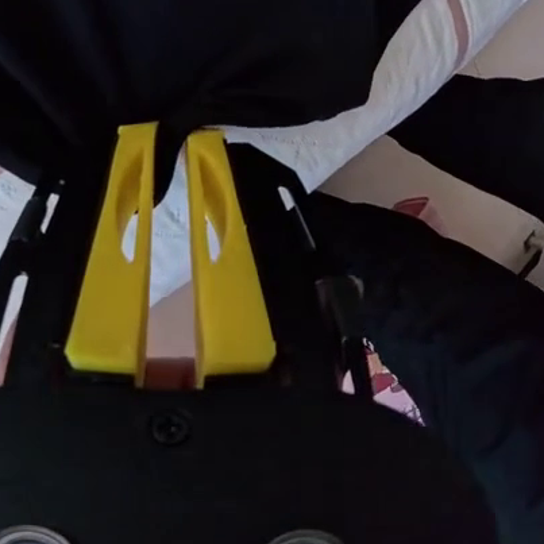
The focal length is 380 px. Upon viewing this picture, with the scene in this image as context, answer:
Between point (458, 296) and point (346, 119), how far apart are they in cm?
23.8

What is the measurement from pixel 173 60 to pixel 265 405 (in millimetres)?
165

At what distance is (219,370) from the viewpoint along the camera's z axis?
7.3 centimetres

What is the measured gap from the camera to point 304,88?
19.2 centimetres

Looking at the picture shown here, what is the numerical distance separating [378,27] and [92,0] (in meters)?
0.166

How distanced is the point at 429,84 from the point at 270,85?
133 mm

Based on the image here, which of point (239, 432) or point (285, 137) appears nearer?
point (239, 432)

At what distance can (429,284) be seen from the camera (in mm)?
401

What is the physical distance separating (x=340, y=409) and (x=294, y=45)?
180mm

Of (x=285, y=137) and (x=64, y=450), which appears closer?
(x=64, y=450)

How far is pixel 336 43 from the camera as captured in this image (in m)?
0.187

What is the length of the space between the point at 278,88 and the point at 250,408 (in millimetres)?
171

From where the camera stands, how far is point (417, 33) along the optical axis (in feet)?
0.696

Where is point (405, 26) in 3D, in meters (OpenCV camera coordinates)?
(0.096, -0.143, 0.206)

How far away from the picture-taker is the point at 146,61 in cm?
15.7

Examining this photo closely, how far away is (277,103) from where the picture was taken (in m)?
0.189

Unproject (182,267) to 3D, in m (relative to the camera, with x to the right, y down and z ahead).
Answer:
(-0.056, -0.002, 0.245)

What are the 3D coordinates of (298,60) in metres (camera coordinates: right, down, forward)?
(0.020, -0.109, 0.184)

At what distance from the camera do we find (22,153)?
147 mm

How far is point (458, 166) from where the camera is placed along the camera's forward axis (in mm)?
505

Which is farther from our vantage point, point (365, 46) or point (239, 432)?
point (365, 46)
